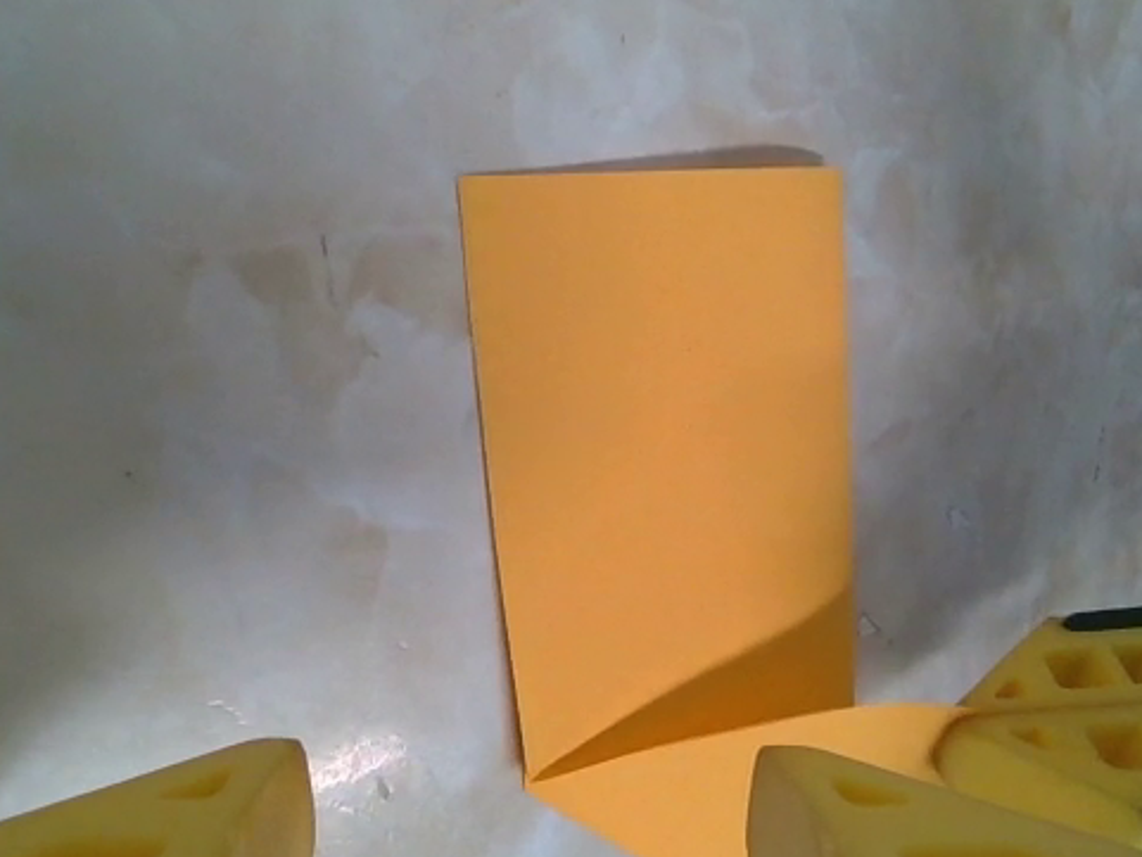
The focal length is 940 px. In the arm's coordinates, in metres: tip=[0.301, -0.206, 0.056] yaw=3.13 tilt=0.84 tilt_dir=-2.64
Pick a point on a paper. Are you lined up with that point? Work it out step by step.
Paper: pixel (658, 312)
Going straight down, the gripper lands at: (309, 687)
Gap right in the image ~ 0.067 m
Gap up in the image ~ 0.054 m
Image right, in the arm's axes = (cos(yaw), sin(yaw)) = (cos(3.13), sin(3.13)) = (-1.000, 0.012)
Image up, in the arm's axes = (-sin(yaw), cos(yaw)) = (-0.012, -1.000)
Move = gap right * image right + gap up * image up = 0.067 * (-1.000, 0.012) + 0.054 * (-0.012, -1.000) = (-0.068, -0.053) m
Target = tip + move = (0.301, -0.206) + (-0.068, -0.053) = (0.233, -0.259) m
Distance to move = sqrt((-0.068)**2 + (-0.053)**2) = 0.086 m
Lined up (within 0.02 m)? 0.086 >= 0.02, so no
